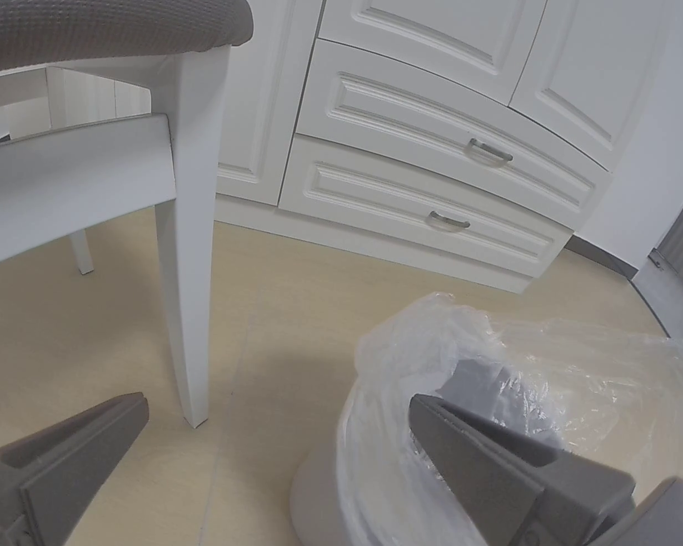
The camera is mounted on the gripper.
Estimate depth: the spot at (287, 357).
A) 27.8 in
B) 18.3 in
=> B
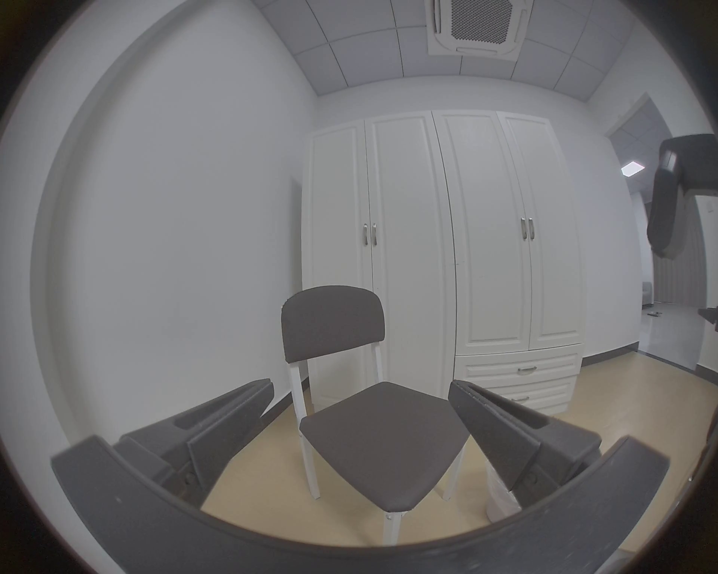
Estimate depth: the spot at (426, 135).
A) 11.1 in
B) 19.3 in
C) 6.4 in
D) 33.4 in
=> D
